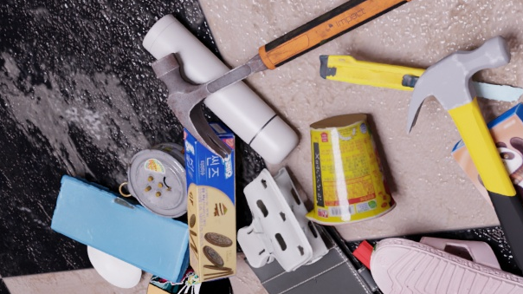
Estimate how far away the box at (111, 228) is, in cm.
117.4
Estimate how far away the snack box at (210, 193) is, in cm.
105.2
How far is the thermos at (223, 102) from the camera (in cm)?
97.8
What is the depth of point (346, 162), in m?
0.879
